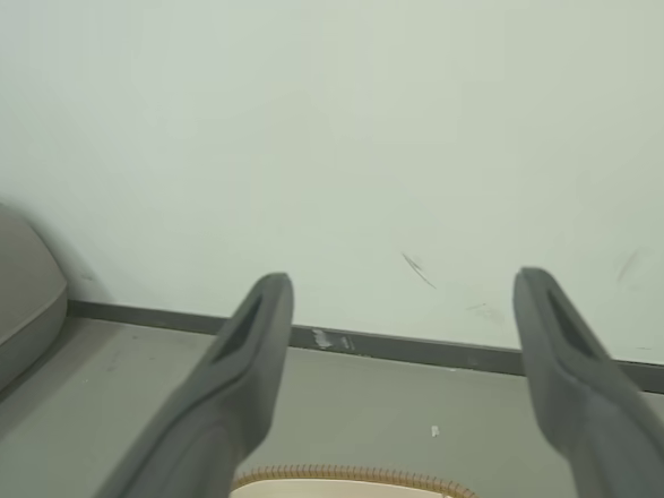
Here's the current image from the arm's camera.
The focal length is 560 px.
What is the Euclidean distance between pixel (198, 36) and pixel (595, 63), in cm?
43.2 cm
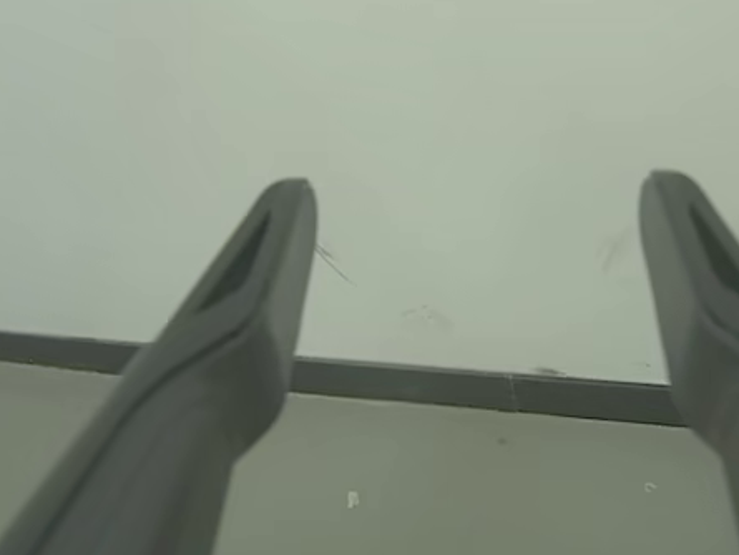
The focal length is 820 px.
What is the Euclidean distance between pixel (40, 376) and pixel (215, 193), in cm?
37.6 cm
